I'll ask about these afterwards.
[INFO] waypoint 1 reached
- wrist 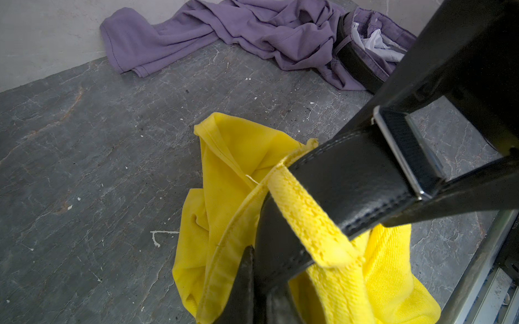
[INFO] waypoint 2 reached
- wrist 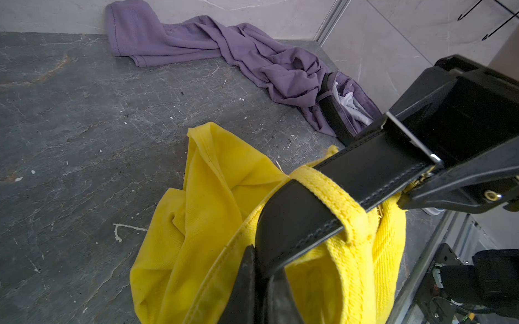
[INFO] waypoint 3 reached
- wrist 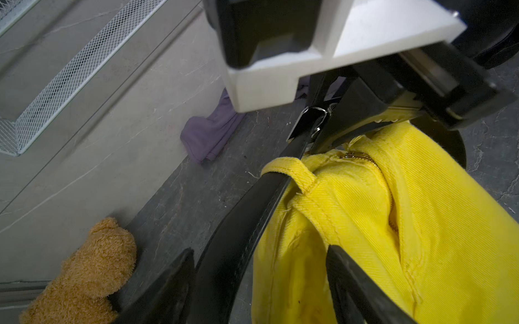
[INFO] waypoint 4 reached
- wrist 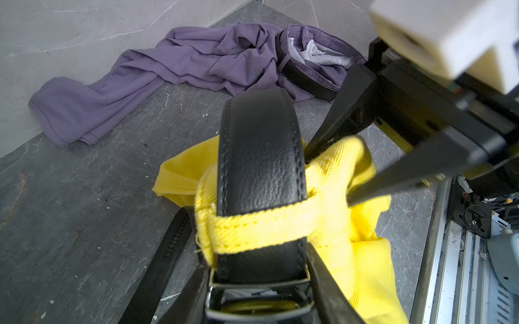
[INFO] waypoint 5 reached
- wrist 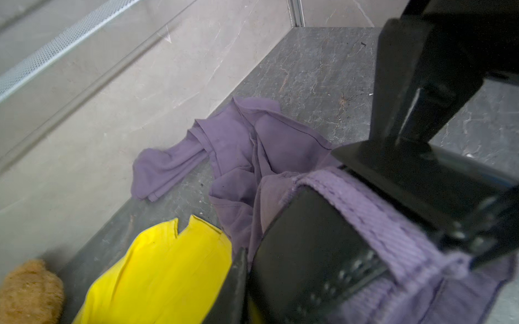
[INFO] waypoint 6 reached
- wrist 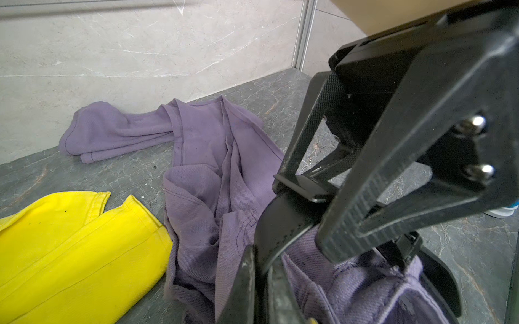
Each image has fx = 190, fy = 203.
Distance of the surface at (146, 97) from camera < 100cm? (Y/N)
Y
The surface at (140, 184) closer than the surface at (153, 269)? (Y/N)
N
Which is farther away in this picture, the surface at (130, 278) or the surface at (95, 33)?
The surface at (95, 33) is more distant.
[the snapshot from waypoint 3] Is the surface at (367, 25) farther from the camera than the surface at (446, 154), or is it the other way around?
The surface at (446, 154) is further.
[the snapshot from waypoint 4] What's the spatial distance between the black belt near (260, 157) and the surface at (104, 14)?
About 50.0cm, straight-line.
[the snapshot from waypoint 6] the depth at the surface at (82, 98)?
The camera is 40.0cm from the surface at (82, 98).
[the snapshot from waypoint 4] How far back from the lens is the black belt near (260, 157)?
Estimated at 7.3cm.
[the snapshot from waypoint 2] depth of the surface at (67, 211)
24.4cm or so.
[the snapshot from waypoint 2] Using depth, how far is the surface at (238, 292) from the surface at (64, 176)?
Around 32.4cm, point to point.
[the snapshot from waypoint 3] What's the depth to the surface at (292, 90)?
I'd estimate 7.1cm.
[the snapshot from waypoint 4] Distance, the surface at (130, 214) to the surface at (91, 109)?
I'd say 21.3cm.
